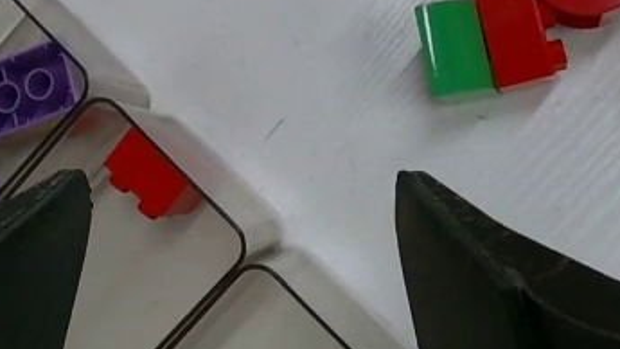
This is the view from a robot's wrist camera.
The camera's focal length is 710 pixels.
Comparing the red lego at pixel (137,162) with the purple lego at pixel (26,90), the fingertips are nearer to the red lego.
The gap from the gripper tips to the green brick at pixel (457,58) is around 0.116 m.
